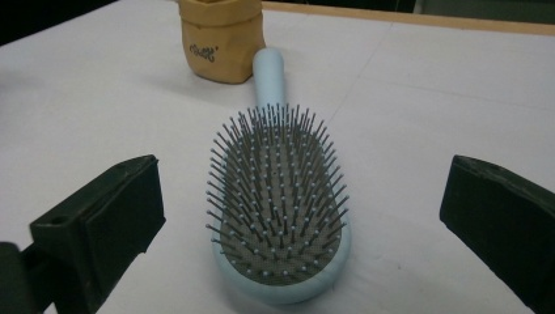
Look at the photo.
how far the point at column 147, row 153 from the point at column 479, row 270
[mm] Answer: The point at column 479, row 270 lies at a distance from the point at column 147, row 153 of about 223mm.
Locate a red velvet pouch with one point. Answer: This image doesn't seem to have a red velvet pouch in it.
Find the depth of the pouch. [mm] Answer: The distance from the camera to the pouch comes out to 250mm.
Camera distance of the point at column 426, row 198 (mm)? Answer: Relative to the camera, the point at column 426, row 198 sits at a depth of 169mm.
